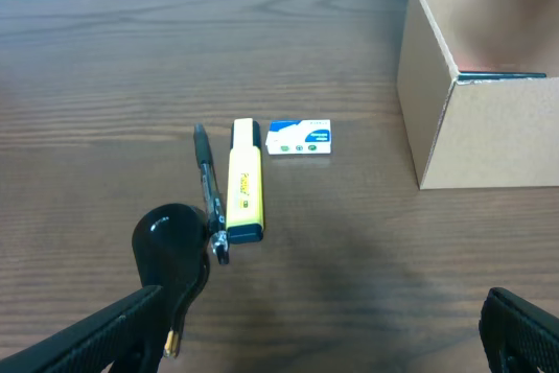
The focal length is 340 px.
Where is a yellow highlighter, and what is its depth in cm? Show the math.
Position in the image: (243, 186)
Edges: (228, 180), (261, 180)
Apparent size = 261 - 228 = 33 px
Physical size: about 2.5 cm
Distance from the camera = focal length * physical size / apparent size = 340 * 2.5 / 33 = 25.8 cm
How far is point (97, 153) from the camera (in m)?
0.30
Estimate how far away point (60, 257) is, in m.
0.23
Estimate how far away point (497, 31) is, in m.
0.29
